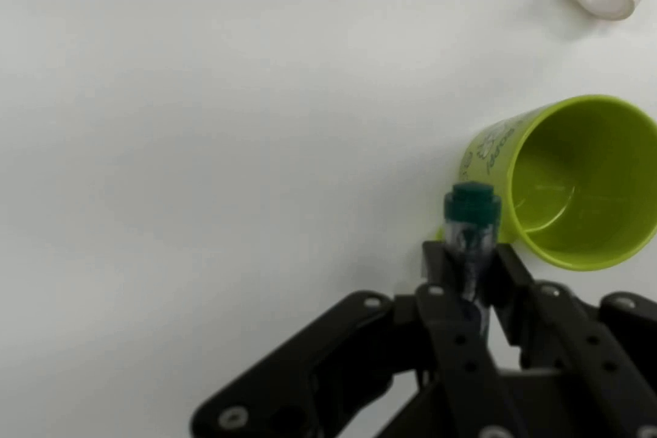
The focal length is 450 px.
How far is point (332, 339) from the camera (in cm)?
10.5
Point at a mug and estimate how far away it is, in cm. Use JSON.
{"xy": [596, 183], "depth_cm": 27.6}
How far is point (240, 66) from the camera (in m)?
0.283
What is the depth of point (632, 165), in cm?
24.0
